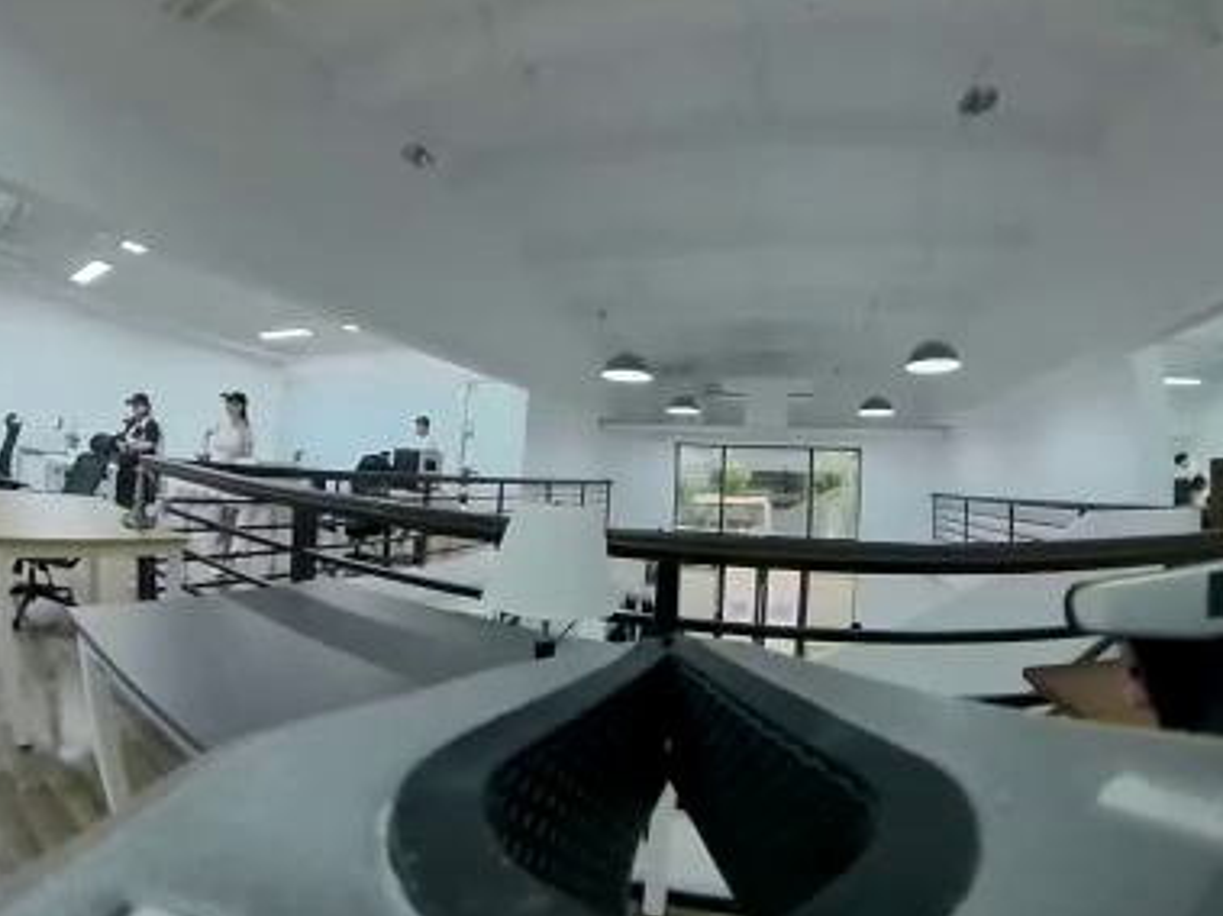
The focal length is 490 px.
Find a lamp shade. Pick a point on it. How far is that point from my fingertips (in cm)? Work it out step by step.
Where the fingertips would meet: pixel (712, 628), depth ≈ 11.0 cm
Lamp shade: pixel (546, 562), depth ≈ 69.8 cm
Forward = object depth − fingertip depth = 69.8 − 11.0 = 58.8 cm
Right of the fingertips ≈ -20.7 cm
Down from the fingertips ≈ 18.4 cm
Distance = √(forward² + right² + down²) = √(58.8² + (-20.7)² + 18.4²) = 65.0 cm
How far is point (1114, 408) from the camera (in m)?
3.662
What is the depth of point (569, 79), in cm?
282.2
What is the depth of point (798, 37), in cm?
244.0
